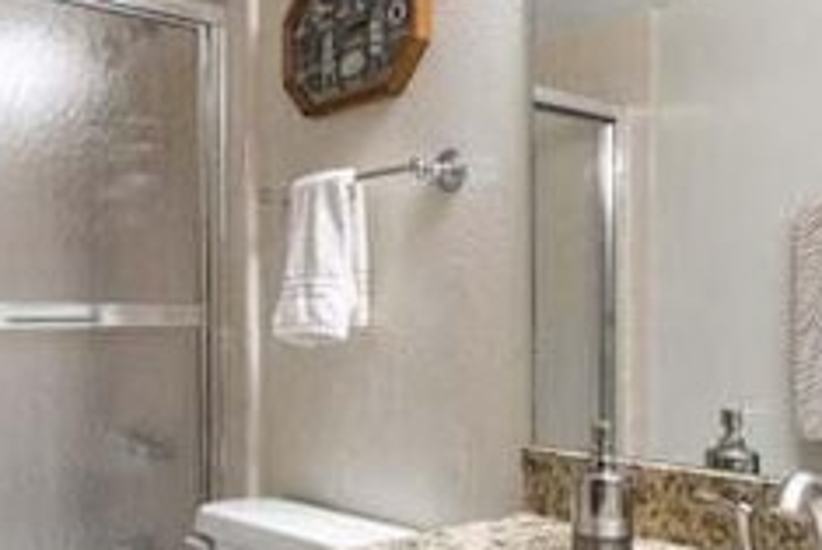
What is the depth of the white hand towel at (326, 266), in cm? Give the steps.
Opposite edges: (323, 170), (323, 343)
Actual size: about 31.4 cm
Size in the image = 343 - 170 = 173 px
Focal length: about 880 px
Distance = focal length * actual size / size in the image = 880 * 31.4 / 173 = 159.7 cm
